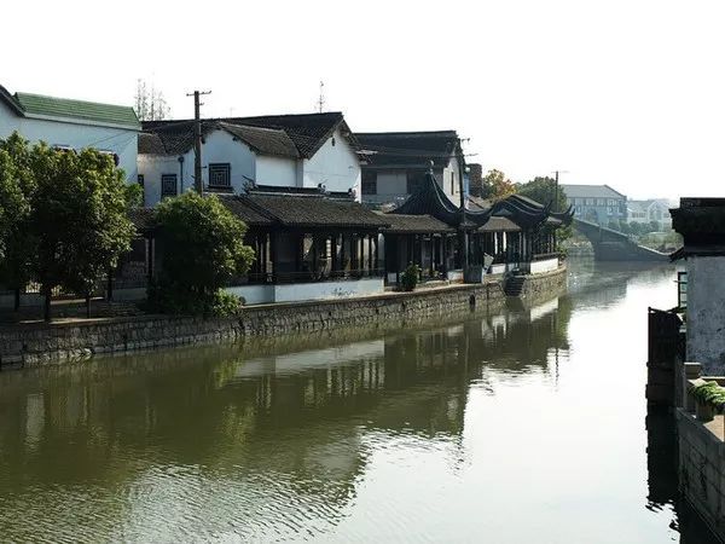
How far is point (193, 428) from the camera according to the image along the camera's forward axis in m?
21.0

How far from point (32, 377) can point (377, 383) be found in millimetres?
9075

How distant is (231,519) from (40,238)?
14574 millimetres

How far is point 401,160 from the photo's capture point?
7012cm

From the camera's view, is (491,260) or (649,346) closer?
(649,346)

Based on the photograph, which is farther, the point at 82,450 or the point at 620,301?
the point at 620,301

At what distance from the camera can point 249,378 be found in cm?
2714

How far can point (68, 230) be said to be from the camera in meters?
27.5

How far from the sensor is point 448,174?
7056 centimetres

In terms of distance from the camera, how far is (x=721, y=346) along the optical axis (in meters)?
17.7

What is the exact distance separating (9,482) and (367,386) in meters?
11.7

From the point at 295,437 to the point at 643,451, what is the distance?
686 centimetres

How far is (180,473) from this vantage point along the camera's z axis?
17219 mm

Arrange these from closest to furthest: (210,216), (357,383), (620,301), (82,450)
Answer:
(82,450) → (357,383) → (210,216) → (620,301)

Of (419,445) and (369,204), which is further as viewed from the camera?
(369,204)

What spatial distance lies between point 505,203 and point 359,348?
36.4m

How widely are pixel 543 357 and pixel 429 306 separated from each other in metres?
12.3

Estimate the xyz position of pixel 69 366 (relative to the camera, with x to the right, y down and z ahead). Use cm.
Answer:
(-808, 261, 2738)

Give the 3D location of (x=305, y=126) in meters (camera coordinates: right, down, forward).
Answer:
(-3.02, -7.67, 52.34)

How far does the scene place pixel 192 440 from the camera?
19.9 metres

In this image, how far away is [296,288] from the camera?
38.3m

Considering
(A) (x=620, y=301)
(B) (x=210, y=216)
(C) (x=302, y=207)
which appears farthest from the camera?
(A) (x=620, y=301)

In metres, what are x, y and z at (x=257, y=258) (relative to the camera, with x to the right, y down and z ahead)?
(-4.08, -0.54, 38.78)
